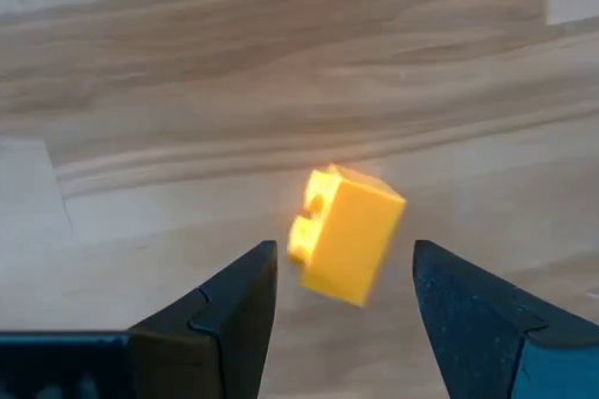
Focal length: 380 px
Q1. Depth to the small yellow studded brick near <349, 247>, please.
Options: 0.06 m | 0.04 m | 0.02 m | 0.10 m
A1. 0.10 m

